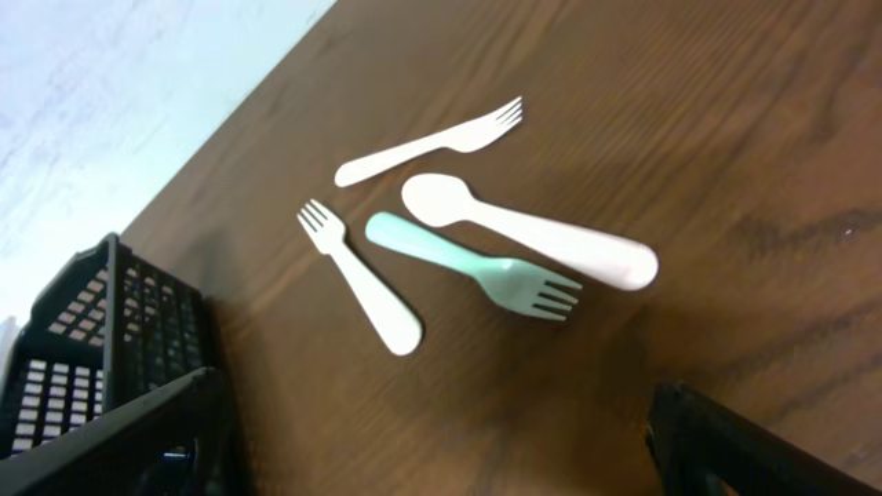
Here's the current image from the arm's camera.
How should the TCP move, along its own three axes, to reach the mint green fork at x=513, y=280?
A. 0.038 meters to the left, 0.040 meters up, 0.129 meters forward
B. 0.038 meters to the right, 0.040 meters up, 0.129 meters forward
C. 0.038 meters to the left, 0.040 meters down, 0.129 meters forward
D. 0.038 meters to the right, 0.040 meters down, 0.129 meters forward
D
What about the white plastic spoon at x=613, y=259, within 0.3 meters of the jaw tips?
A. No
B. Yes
B
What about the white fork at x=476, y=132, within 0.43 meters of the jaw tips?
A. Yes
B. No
A
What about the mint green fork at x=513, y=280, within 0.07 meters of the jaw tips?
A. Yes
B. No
B
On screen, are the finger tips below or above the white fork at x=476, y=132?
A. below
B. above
A
